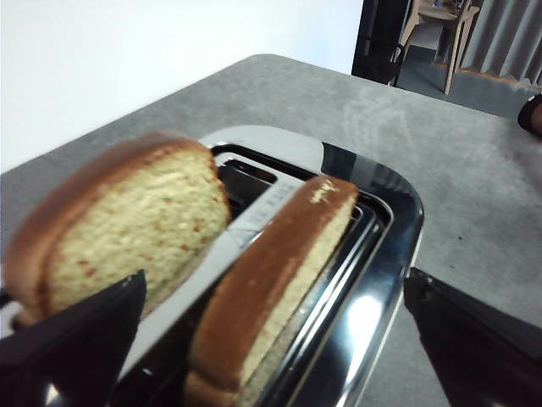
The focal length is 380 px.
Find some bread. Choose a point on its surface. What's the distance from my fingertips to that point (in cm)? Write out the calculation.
Where the fingertips would meet: pixel (276, 281), depth ≈ 13.3 cm
Bread: pixel (146, 207), depth ≈ 16.7 cm
Forward = object depth − fingertip depth = 16.7 − 13.3 = 3.4 cm
Right of the fingertips ≈ -5.7 cm
Down from the fingertips ≈ -2.5 cm
Straight-line distance = √(forward² + right² + down²) = √(3.4² + (-5.7)² + (-2.5)²) = 7.1 cm
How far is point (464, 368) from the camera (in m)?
0.101
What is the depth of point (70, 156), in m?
0.549
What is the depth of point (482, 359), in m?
0.093
